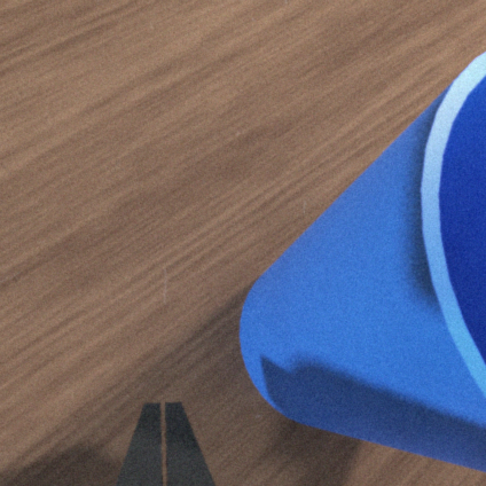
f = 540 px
Say how the jaws should travel, in their own frame, to arrive at the spot at pixel 61,138.
Options: 3 cm to the left, then 6 cm up, then 7 cm forward | 3 cm to the right, then 6 cm down, then 7 cm forward | 3 cm to the right, then 6 cm up, then 7 cm forward | 3 cm to the left, then 6 cm down, then 7 cm forward
3 cm to the left, then 6 cm up, then 7 cm forward
Which vertical way does the arm shift, in its camera's picture, to aim straight at the spot at pixel 163,233?
Options: down | up
up
How far does the hand need to go straight ahead to be even with the spot at pixel 163,233?
Options: 2 cm | 5 cm | 3 cm | 7 cm
7 cm
